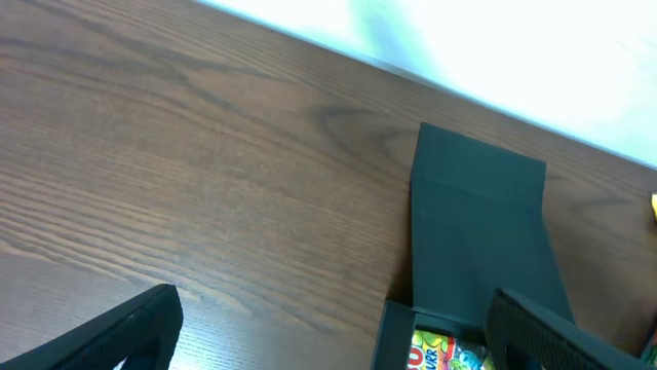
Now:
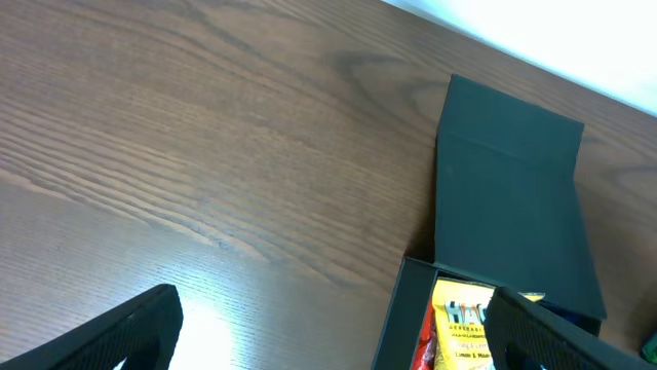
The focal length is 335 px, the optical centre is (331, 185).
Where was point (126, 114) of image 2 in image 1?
[109, 173]
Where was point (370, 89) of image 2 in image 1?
[344, 140]
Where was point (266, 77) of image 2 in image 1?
[245, 132]
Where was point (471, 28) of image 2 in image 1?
[435, 80]
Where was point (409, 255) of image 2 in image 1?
[390, 298]
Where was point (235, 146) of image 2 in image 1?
[217, 199]
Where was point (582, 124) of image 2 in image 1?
[544, 163]
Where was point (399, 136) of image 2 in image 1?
[375, 182]
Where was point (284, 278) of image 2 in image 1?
[268, 328]
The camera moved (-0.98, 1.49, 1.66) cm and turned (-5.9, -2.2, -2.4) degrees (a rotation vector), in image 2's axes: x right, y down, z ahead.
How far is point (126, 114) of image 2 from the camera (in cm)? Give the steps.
In image 1: (109, 173)
Lens distortion: small
Without the rotation = (109, 173) rotated by (5.9, 2.2, 2.4) degrees = (126, 130)
Disparity in y = 130 - 114 = 16 px
Pixels from centre = 130 - 185 = -55 px
Depth = (focal length × move down - pixels from centre × move ahead) / disparity = (335 × 1.49 - (-55) × 1.66) / 16 = (499.15 - (-91.3)) / 16 = 590.45 / 16 = 36.9 cm
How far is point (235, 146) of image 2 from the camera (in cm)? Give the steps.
In image 1: (217, 199)
Lens distortion: small
Without the rotation = (217, 199) rotated by (5.9, 2.2, 2.4) degrees = (231, 160)
Disparity in y = 160 - 146 = 14 px
Pixels from centre = 160 - 185 = -25 px
Depth = (focal length × move down - pixels from centre × move ahead) / disparity = (335 × 1.49 - (-25) × 1.66) / 14 = (499.15 - (-41.5)) / 14 = 540.65 / 14 = 38.6 cm
